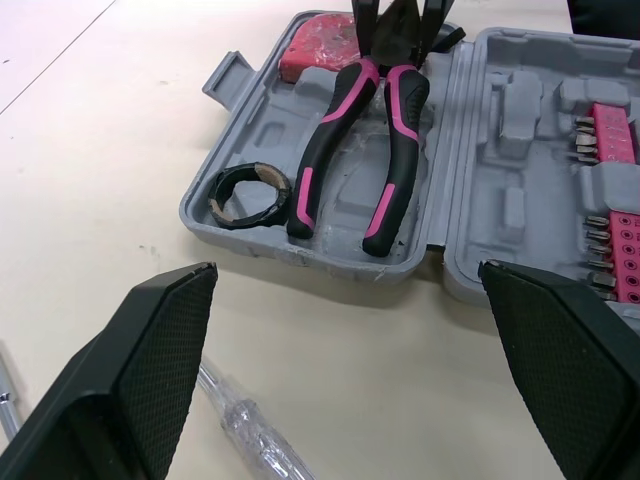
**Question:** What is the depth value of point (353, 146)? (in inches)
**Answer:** 8.9

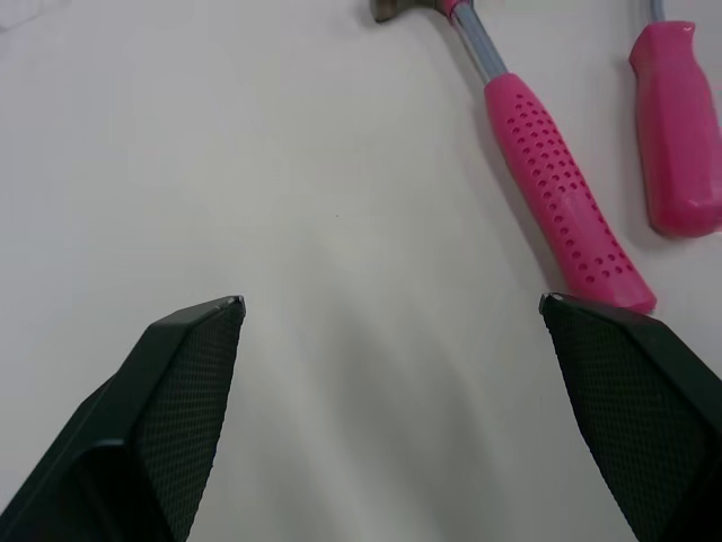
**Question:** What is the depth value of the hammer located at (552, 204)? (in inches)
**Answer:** 6.1

